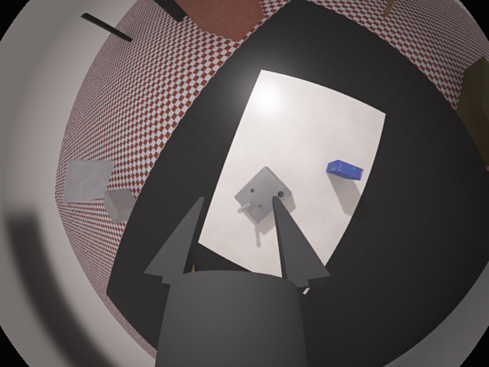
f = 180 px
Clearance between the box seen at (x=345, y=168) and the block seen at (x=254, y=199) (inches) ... 3.0
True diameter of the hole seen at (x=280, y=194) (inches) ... 0.4
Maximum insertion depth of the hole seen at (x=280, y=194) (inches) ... 0.5
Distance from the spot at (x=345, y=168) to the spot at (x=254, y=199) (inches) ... 6.5
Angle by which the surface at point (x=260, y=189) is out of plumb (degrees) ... 90
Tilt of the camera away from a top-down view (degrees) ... 18
